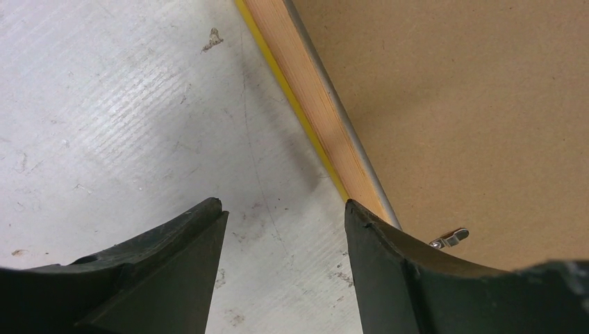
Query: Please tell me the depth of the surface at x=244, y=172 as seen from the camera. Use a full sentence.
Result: Measured from the camera, the surface at x=244, y=172 is 16.2 cm away.
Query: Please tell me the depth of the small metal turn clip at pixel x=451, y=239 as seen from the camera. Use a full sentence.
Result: Measured from the camera, the small metal turn clip at pixel x=451, y=239 is 20.6 cm away.
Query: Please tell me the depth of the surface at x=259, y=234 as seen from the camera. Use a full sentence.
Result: Measured from the camera, the surface at x=259, y=234 is 17.5 cm away.
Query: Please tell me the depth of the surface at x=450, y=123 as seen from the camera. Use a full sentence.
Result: Measured from the camera, the surface at x=450, y=123 is 17.9 cm away.
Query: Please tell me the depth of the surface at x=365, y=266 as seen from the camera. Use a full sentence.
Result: Measured from the camera, the surface at x=365, y=266 is 10.3 cm away.
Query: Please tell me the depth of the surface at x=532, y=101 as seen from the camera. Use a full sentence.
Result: Measured from the camera, the surface at x=532, y=101 is 18.3 cm away.
